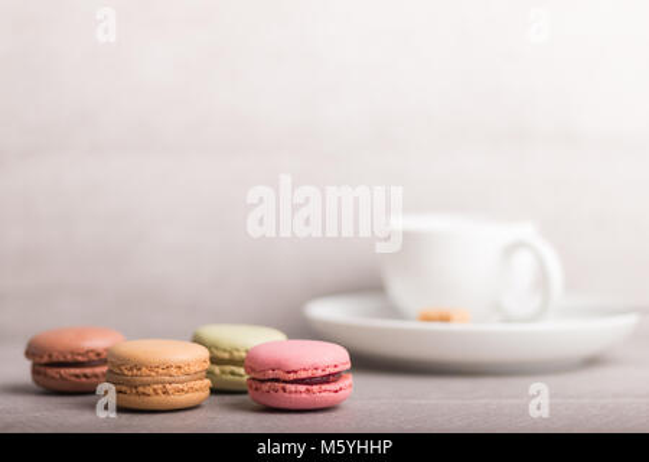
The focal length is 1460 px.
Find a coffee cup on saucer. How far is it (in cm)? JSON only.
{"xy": [468, 267], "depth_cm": 72.5}
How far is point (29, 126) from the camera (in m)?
0.811
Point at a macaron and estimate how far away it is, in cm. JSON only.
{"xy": [299, 374], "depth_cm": 61.2}
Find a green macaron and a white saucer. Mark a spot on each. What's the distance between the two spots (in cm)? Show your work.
Green macaron: at (231, 351), depth ≈ 65.6 cm
White saucer: at (469, 338), depth ≈ 67.8 cm
Difference across the image ≈ 10.9 cm
Depth difference = 67.8 - 65.6 = 2.2 cm
Straight-line distance = sqrt(difference across the image^2 + depth difference^2) = sqrt(10.9^2 + 2.2^2) = 11.1 cm
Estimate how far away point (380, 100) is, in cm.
81.7
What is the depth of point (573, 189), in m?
0.820
